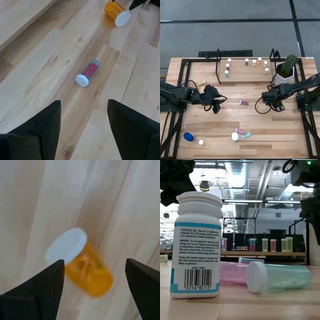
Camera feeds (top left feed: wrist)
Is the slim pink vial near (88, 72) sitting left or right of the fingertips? right
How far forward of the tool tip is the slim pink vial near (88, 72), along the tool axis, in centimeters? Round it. 18 centimeters
